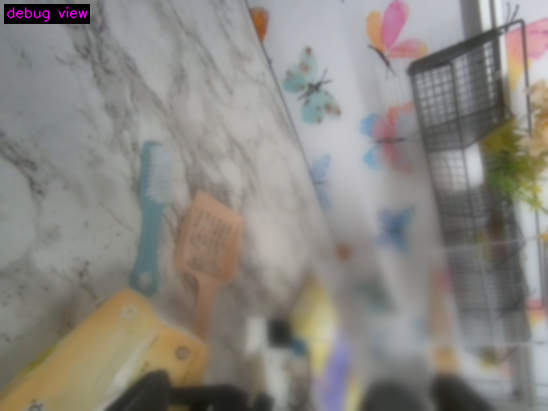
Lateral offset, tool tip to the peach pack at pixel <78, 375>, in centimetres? 14.5 centimetres left.
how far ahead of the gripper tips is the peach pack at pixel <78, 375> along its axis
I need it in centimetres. ~6.6 centimetres.
